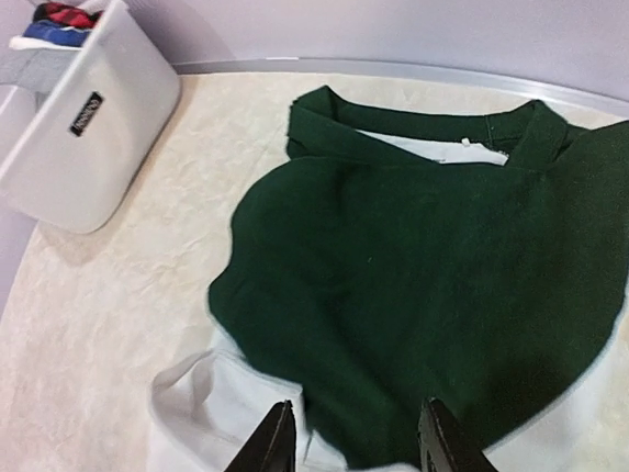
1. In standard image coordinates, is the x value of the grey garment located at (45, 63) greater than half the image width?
No.
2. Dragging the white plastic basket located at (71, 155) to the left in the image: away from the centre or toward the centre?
Away from the centre.
